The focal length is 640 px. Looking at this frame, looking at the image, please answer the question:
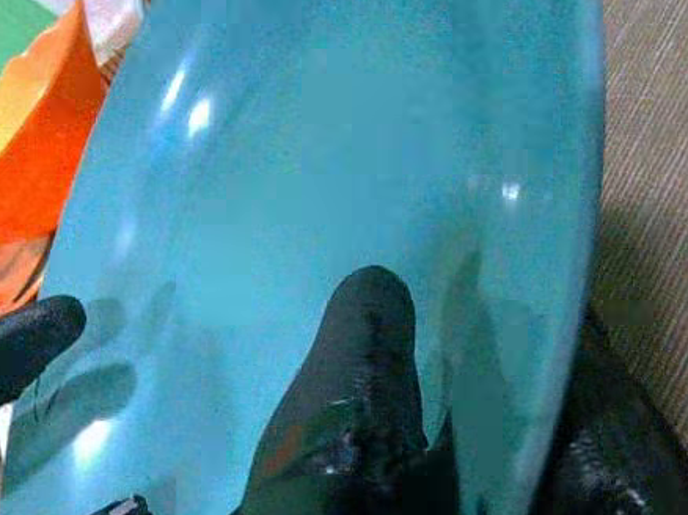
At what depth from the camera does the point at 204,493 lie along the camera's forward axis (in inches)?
6.23

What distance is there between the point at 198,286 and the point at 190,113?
2.45 inches

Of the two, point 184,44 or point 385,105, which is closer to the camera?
point 385,105

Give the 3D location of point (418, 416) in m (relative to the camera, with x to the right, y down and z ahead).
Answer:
(0.008, 0.017, 0.067)

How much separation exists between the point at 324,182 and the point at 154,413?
93mm

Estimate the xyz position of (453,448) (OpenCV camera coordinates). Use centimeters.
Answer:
(1.2, 2.1, 7.0)

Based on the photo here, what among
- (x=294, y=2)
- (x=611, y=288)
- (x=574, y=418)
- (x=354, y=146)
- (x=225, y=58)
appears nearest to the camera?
(x=574, y=418)

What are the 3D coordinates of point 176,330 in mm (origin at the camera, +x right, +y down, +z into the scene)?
(-51, 22, 200)

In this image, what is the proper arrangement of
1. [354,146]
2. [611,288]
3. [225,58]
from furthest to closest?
[225,58]
[354,146]
[611,288]

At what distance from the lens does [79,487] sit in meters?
0.190

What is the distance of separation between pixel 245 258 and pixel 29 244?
0.971 feet

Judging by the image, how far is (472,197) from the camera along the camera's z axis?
10.8 cm

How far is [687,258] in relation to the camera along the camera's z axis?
0.105m

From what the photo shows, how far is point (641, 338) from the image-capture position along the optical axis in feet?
0.344

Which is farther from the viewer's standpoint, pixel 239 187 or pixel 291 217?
pixel 239 187

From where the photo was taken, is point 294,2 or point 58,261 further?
point 58,261

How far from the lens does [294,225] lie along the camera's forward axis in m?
0.154

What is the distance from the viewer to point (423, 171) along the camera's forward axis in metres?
0.119

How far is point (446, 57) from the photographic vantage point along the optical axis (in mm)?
117

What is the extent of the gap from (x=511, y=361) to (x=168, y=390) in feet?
0.479

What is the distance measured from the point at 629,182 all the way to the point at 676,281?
2.4cm

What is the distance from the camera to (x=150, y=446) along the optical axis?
18.6cm

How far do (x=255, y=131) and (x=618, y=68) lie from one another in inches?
4.02
